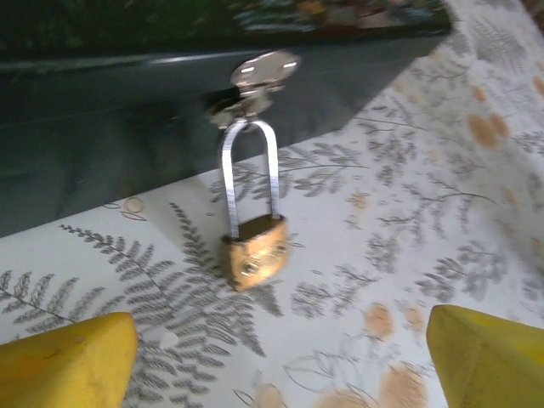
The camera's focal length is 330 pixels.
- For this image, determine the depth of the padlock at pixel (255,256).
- 137 mm.
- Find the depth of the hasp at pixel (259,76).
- 98 mm.
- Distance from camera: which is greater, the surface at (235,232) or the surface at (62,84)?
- The surface at (235,232).
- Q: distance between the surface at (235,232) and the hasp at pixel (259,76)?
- 61 mm.
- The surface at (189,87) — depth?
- 87 mm.
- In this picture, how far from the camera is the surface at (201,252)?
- 149 mm.
